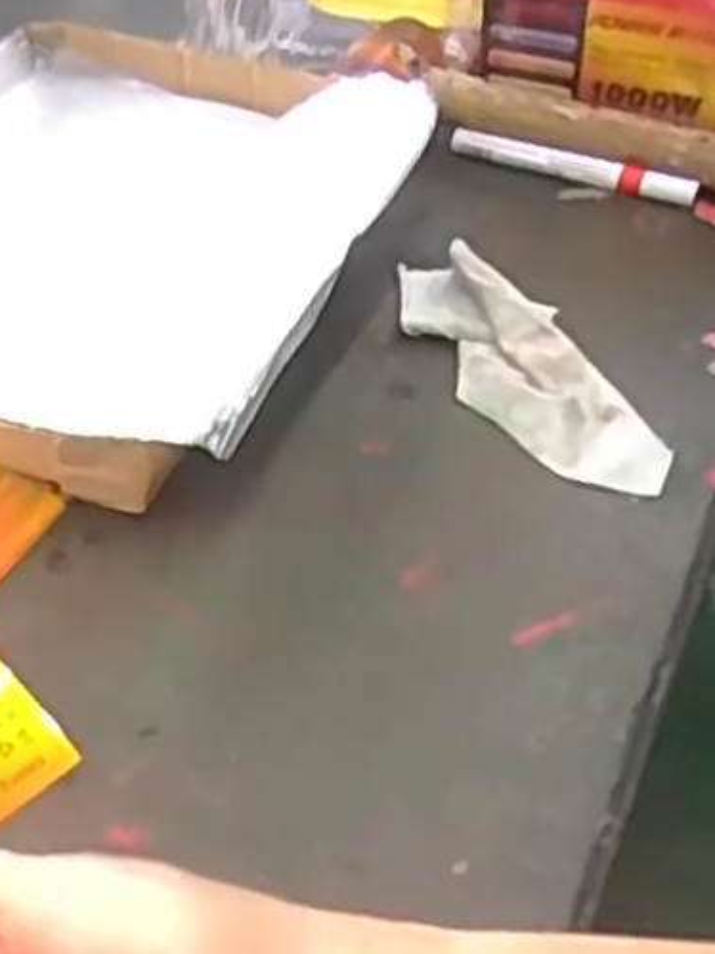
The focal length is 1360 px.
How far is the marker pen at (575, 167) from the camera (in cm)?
78.1
